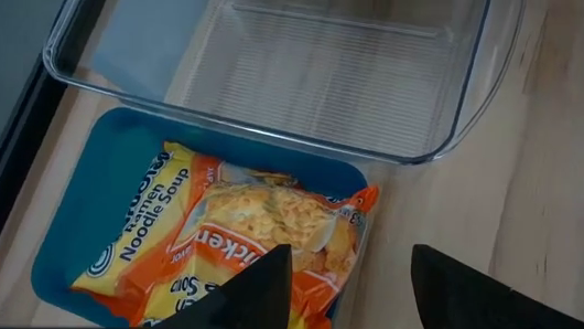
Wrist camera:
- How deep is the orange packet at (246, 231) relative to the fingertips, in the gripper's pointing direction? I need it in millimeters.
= 61
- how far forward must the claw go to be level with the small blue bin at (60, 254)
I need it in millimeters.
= 97
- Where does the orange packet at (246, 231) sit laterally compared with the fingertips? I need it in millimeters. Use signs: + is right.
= -49
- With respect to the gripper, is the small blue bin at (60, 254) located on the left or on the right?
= left
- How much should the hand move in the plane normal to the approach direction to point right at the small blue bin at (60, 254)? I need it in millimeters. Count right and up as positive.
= (-175, -50)
